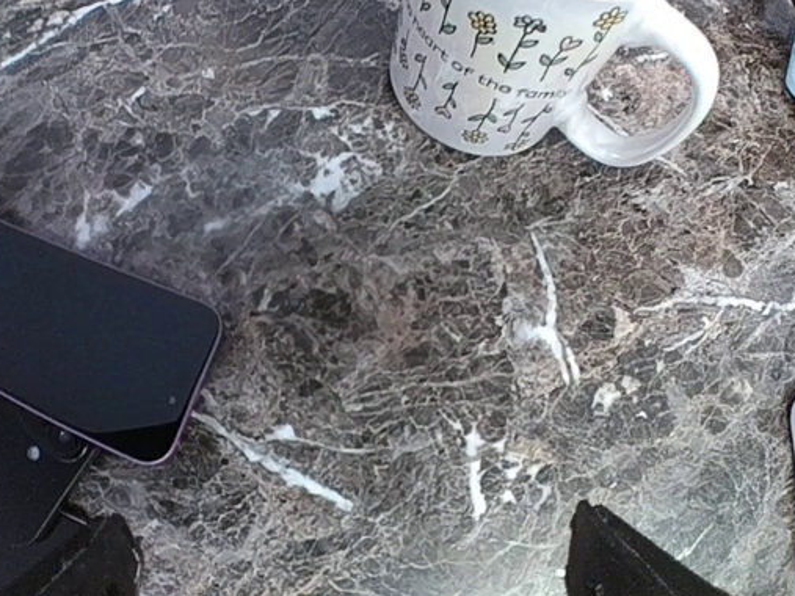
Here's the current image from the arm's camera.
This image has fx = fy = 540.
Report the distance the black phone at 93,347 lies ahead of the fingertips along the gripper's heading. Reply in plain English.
The remaining forward travel before the fingers are even with the black phone at 93,347 is 107 mm.

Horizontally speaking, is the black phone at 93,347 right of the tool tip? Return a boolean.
False

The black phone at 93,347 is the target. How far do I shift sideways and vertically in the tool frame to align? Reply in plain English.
In the end effector's frame, pointing the fingers straight at the black phone at 93,347 calls for a shift of 103 mm to the left and 26 mm down.

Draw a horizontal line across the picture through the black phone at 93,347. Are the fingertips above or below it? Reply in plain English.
The fingertips appear below the black phone at 93,347 in the picture.

